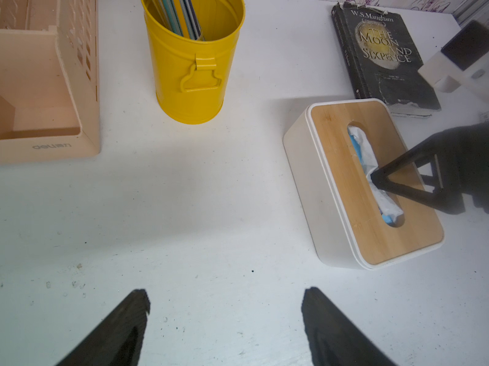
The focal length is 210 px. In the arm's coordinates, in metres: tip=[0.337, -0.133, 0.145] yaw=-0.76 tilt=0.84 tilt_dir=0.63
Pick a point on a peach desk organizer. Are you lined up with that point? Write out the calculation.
Peach desk organizer: at (16, 96)
Where the gripper would land if lowered straight down: (201, 277)
Gap right in the picture ≈ -0.198 m
Gap up in the picture ≈ 0.163 m
Picture right, in the arm's axes = (cos(yaw), sin(yaw)) = (cos(-0.76), sin(-0.76)) = (0.725, -0.689)
Picture up, in the arm's axes = (-sin(yaw), cos(yaw)) = (0.689, 0.725)
Move = gap right × picture right + gap up × picture up = -0.198 × (0.725, -0.689) + 0.163 × (0.689, 0.725) = (-0.031, 0.255) m
Goal = tip + move = (0.337, -0.133) + (-0.031, 0.255) = (0.306, 0.122) m
Length of the move = √((-0.031)² + 0.255²) = 0.257 m
Lined up (within 0.02 m)? 0.257 ≥ 0.02, so no
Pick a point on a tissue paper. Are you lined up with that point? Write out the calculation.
Tissue paper: at (366, 156)
Where the gripper would land if lowered straight down: (201, 277)
Gap right in the picture ≈ 0.177 m
Gap up in the picture ≈ 0.121 m
Picture right, in the arm's axes = (cos(yaw), sin(yaw)) = (cos(-0.76), sin(-0.76)) = (0.725, -0.689)
Picture up, in the arm's axes = (-sin(yaw), cos(yaw)) = (0.689, 0.725)
Move = gap right × picture right + gap up × picture up = 0.177 × (0.725, -0.689) + 0.121 × (0.689, 0.725) = (0.212, -0.034) m
Goal = tip + move = (0.337, -0.133) + (0.212, -0.034) = (0.549, -0.167) m
Length of the move = √(0.212² + (-0.034)²) = 0.215 m
Lined up (within 0.02 m)? 0.215 ≥ 0.02, so no
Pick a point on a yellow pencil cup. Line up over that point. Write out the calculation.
Yellow pencil cup: at (190, 73)
Where the gripper would land if lowered straight down: (201, 277)
Gap right in the picture ≈ -0.024 m
Gap up in the picture ≈ 0.166 m
Picture right, in the arm's axes = (cos(yaw), sin(yaw)) = (cos(-0.76), sin(-0.76)) = (0.725, -0.689)
Picture up, in the arm's axes = (-sin(yaw), cos(yaw)) = (0.689, 0.725)
Move = gap right × picture right + gap up × picture up = -0.024 × (0.725, -0.689) + 0.166 × (0.689, 0.725) = (0.097, 0.137) m
Goal = tip + move = (0.337, -0.133) + (0.097, 0.137) = (0.434, 0.004) m
Length of the move = √(0.097² + 0.137²) = 0.168 m
Lined up before the move (within 0.02 m)? 0.168 ≥ 0.02, so no
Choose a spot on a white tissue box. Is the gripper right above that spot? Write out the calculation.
White tissue box: at (312, 197)
Where the gripper would land if lowered straight down: (201, 277)
Gap right in the picture ≈ 0.128 m
Gap up in the picture ≈ 0.083 m
Picture right, in the arm's axes = (cos(yaw), sin(yaw)) = (cos(-0.76), sin(-0.76)) = (0.725, -0.689)
Picture up, in the arm's axes = (-sin(yaw), cos(yaw)) = (0.689, 0.725)
Move = gap right × picture right + gap up × picture up = 0.128 × (0.725, -0.689) + 0.083 × (0.689, 0.725) = (0.150, -0.028) m
Goal = tip + move = (0.337, -0.133) + (0.150, -0.028) = (0.487, -0.161) m
Length of the move = √(0.150² + (-0.028)²) = 0.153 m
Lined up (within 0.02 m)? 0.153 ≥ 0.02, so no
